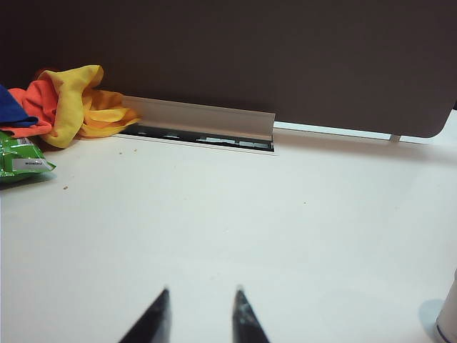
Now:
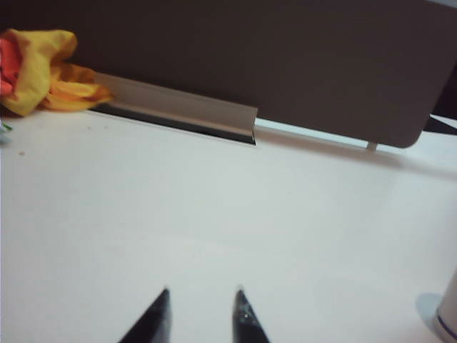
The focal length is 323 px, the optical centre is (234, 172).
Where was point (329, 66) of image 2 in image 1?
[342, 65]
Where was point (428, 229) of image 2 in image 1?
[444, 228]
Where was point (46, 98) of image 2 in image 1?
[81, 128]
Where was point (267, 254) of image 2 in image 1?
[278, 269]
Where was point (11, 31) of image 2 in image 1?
[46, 72]
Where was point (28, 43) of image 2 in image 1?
[61, 83]
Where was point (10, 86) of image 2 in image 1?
[50, 125]
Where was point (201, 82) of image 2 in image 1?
[218, 94]
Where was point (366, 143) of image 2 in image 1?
[388, 135]
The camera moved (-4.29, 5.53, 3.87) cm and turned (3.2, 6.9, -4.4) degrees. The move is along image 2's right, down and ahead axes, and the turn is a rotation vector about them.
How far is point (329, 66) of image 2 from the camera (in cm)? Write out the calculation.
In image 1: (342, 65)
Lens distortion: small
Corrected for the turn = (342, 65) rotated by (-3.2, -6.9, 4.4) degrees = (306, 95)
Shift in y = 95 - 66 = 29 px
Pixels from centre = 95 - 172 = -77 px
Depth = (focal length · move down - pixels from centre · move ahead) / shift = (323 · 5.53 - (-77) · 3.87) / 29 = (1786.19 - (-297.99)) / 29 = 2084.18 / 29 = 71.9 cm
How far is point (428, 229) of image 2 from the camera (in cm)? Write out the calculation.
In image 1: (444, 228)
Lens distortion: small
Corrected for the turn = (444, 228) rotated by (-3.2, -6.9, 4.4) degrees = (389, 256)
Shift in x = 389 - 428 = -39 px
Pixels from centre = 389 - 234 = 155 px
Depth = (focal length · move right - pixels from centre · move ahead) / shift = (323 · (-4.29) - 155 · 3.87) / (-39) = (-1385.67 - 599.85) / (-39) = -1985.52 / (-39) = 50.9 cm
